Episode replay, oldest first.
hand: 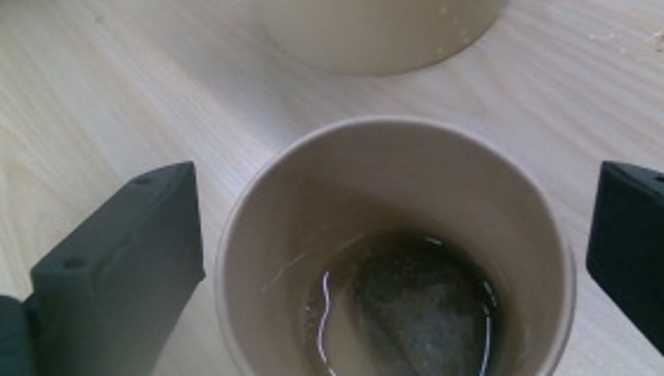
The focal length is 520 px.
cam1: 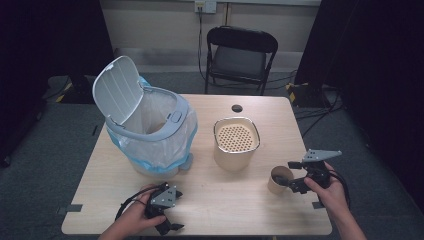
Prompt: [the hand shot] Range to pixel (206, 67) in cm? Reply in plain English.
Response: Around 25.9 centimeters.

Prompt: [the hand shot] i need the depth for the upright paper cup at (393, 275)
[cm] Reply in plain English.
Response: Roughly 16.5 centimeters.

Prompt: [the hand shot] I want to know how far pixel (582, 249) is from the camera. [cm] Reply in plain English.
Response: Somewhere near 18.2 centimeters.

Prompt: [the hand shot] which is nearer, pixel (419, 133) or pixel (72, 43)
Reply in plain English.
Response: Pixel (419, 133) is in front.

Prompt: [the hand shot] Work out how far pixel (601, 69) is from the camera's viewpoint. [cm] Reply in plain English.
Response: Its depth is about 21.6 centimeters.

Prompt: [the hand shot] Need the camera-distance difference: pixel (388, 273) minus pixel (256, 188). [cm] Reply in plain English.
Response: It's 4.3 centimeters farther away.

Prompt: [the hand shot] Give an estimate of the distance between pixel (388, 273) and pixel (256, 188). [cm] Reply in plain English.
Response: Around 6.3 centimeters, point to point.

